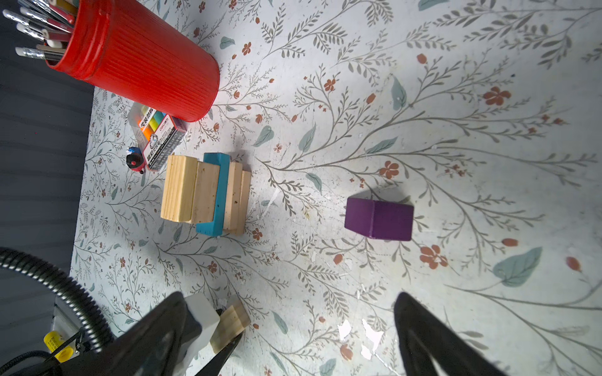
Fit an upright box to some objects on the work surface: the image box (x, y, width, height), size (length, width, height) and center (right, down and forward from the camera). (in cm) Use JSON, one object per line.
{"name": "purple block", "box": [345, 197, 69, 44], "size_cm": [5.5, 2.9, 3.0], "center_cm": [6.5, 2.5, 18.7]}

